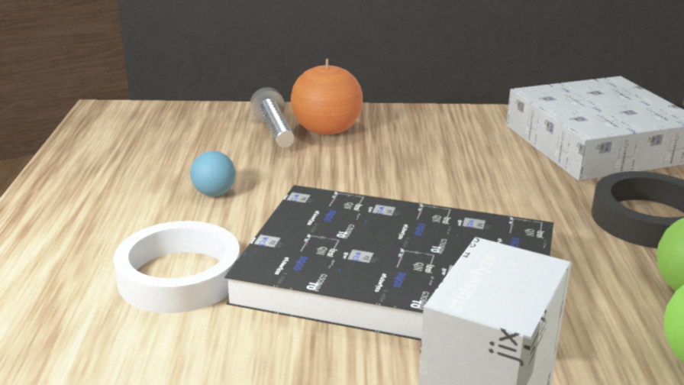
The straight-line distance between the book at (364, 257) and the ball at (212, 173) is 190 mm.
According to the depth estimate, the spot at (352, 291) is 589 mm from the camera.
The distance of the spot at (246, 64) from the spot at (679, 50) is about 658 mm.
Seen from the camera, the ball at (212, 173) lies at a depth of 744 mm.
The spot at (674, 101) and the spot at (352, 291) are 872 mm apart.
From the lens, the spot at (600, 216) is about 724 mm away.
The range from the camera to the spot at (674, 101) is 1263 mm.
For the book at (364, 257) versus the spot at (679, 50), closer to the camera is the book at (364, 257).
